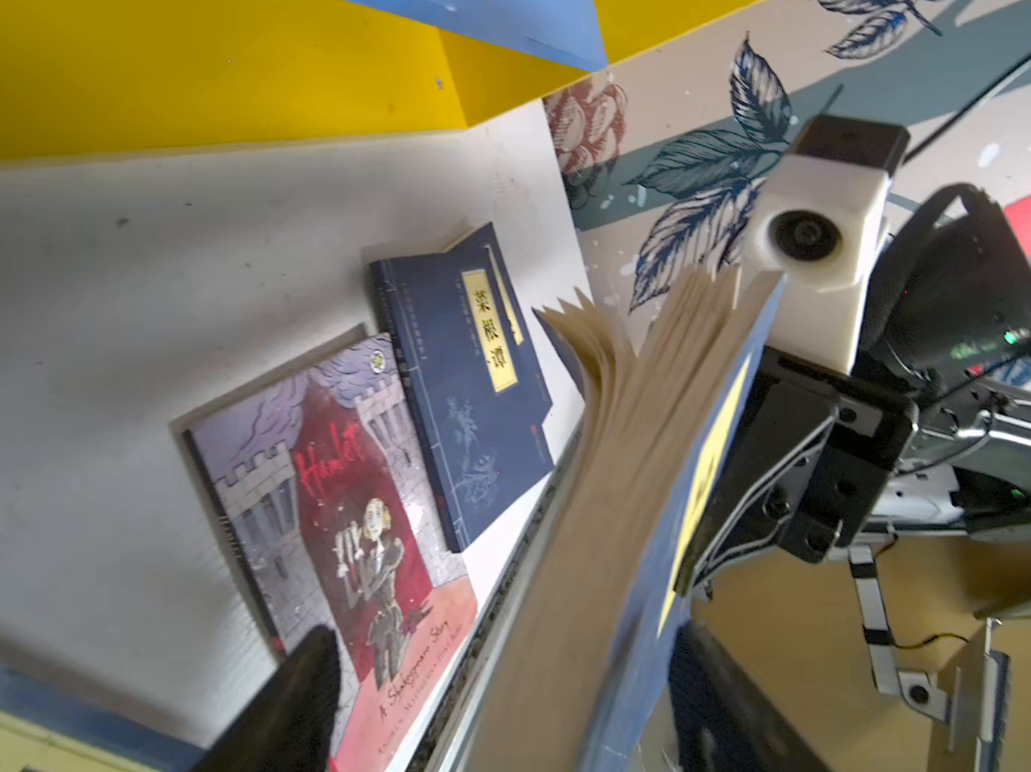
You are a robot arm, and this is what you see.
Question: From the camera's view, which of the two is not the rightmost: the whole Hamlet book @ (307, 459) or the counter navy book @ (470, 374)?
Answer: The whole Hamlet book.

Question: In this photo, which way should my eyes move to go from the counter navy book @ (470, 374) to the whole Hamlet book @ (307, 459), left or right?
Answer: Left.

